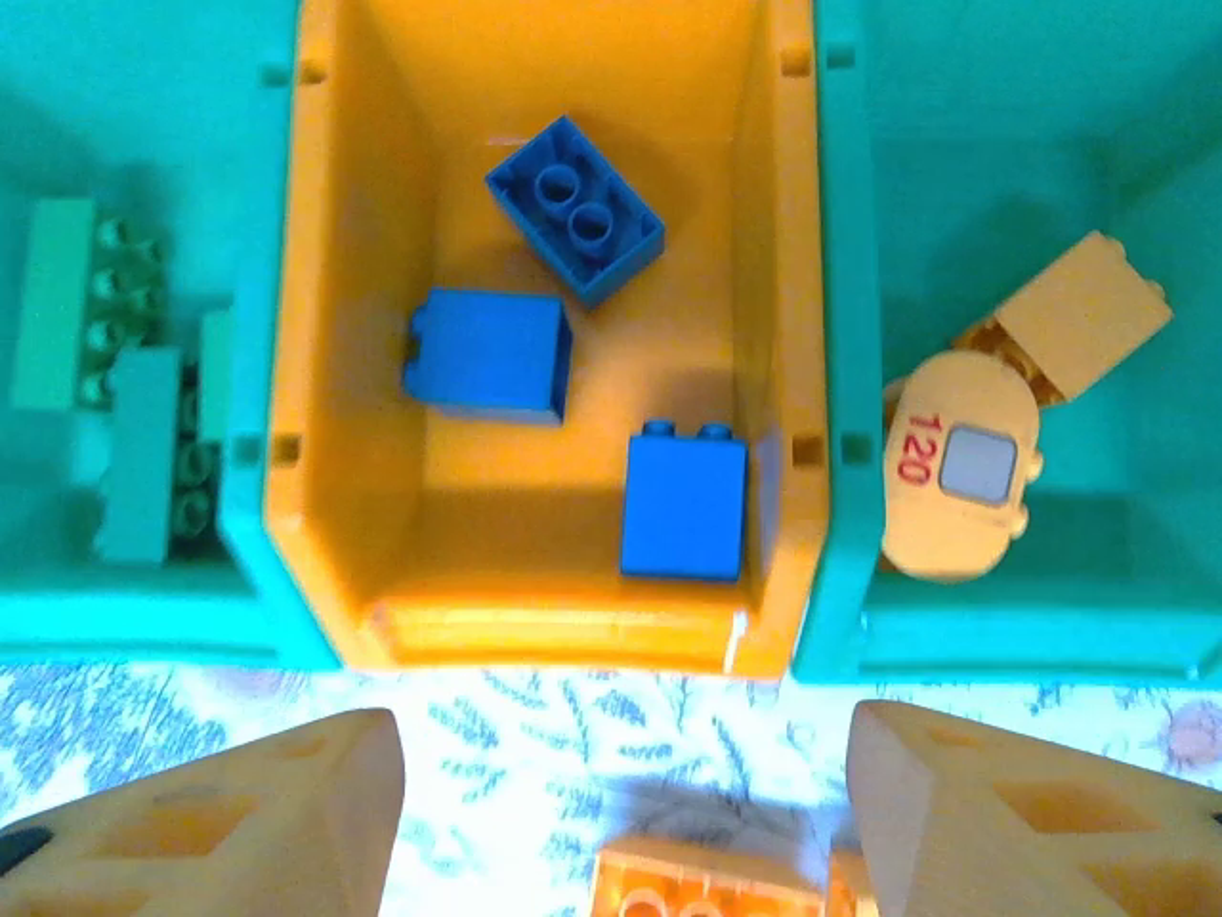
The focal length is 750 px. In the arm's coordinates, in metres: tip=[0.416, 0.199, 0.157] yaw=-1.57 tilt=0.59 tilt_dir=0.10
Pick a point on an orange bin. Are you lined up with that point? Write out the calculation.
Orange bin: pixel (554, 621)
Where the gripper would land: (647, 652)
Error right in the picture ≈ -0.024 m
Error up in the picture ≈ 0.008 m
Picture right, in the arm's axes = (cos(yaw), sin(yaw)) = (cos(-1.57), sin(-1.57)) = (0.001, -1.000)
Picture up, in the arm's axes = (-sin(yaw), cos(yaw)) = (1.000, 0.001)
Move = error right * picture right + error up * picture up = -0.024 * (0.001, -1.000) + 0.008 * (1.000, 0.001) = (0.008, 0.024) m
Goal = tip + move = (0.416, 0.199) + (0.008, 0.024) = (0.424, 0.223) m
Length of the move = sqrt(0.008^2 + 0.024^2) = 0.025 m
Lined up (within 0.02 m)? 0.025 >= 0.02, so no
